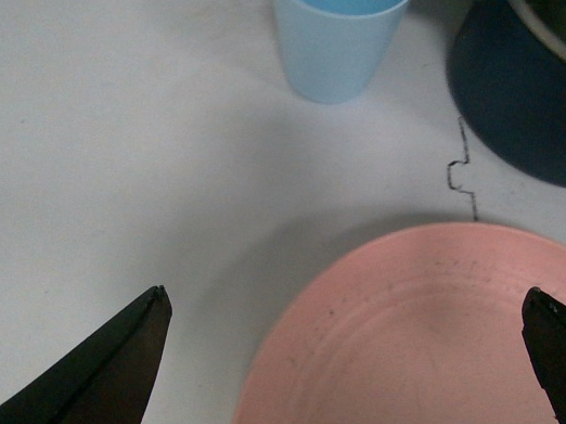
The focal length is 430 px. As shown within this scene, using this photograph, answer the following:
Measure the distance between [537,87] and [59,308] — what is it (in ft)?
0.89

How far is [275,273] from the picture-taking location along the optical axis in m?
0.24

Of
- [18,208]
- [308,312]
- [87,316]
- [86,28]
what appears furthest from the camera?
[86,28]

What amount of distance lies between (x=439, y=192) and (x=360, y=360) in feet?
0.36

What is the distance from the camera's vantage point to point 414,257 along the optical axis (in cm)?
21.9

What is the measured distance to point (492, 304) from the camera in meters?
0.22

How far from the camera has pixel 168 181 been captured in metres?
0.26

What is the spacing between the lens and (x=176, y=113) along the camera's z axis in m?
0.28

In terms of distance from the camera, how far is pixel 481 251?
22.1cm

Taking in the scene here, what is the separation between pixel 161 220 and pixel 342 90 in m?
0.13

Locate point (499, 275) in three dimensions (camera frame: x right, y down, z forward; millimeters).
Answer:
(114, 34, 224)

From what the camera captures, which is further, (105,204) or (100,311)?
(105,204)

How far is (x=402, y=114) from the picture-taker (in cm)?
28.0

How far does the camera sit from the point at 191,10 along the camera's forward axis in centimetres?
31.0

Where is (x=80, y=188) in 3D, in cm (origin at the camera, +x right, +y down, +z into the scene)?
(-11.8, -1.4, 25.6)

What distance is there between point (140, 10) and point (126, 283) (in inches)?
7.86

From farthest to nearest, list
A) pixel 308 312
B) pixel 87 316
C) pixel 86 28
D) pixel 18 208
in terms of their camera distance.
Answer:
pixel 86 28 → pixel 18 208 → pixel 87 316 → pixel 308 312

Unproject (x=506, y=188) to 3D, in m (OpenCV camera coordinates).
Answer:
(0.138, -0.015, 0.260)

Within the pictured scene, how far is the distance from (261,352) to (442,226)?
10.8cm

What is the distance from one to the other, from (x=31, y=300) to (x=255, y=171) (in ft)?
0.45

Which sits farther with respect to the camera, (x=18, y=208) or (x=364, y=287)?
(x=18, y=208)

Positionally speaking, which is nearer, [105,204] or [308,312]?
[308,312]

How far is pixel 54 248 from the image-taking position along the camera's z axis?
24.1cm
